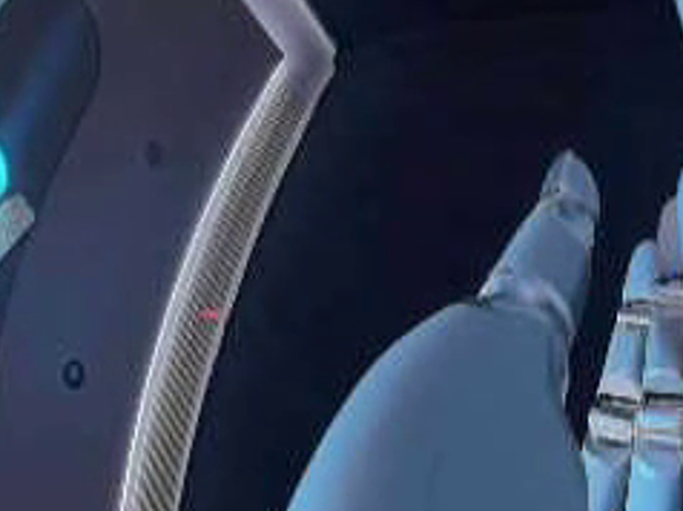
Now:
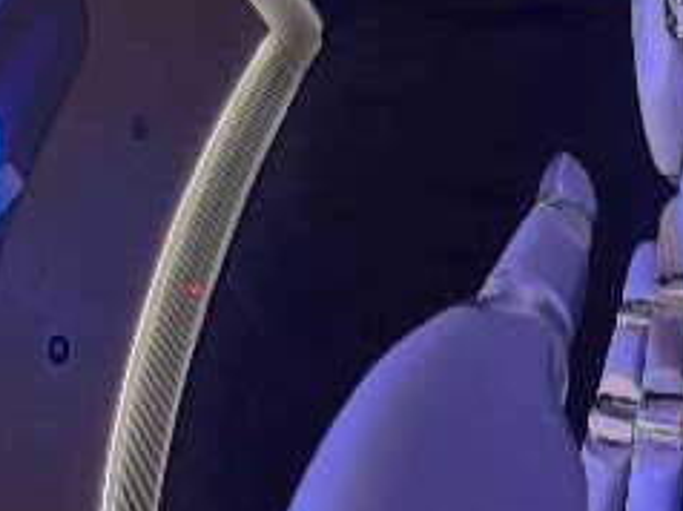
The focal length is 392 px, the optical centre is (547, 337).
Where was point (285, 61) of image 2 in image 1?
[298, 87]
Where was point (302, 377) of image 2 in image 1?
[320, 405]
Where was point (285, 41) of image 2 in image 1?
[298, 67]
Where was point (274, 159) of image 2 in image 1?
[288, 185]
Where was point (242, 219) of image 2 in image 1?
[257, 245]
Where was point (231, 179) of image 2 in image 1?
[245, 205]
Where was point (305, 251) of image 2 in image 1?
[321, 278]
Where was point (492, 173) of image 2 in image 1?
[510, 198]
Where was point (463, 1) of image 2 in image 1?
[476, 24]
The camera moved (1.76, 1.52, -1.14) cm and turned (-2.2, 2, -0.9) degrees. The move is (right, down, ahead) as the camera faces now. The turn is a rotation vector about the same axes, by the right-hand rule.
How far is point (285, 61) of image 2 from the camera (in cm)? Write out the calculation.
Match in image 1: (298, 87)
Lens distortion: too large to triangulate
Estimated depth: about 122.1 cm
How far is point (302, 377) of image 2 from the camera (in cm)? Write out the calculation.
Match in image 1: (320, 405)
Lens distortion: too large to triangulate
Estimated depth: about 92.3 cm
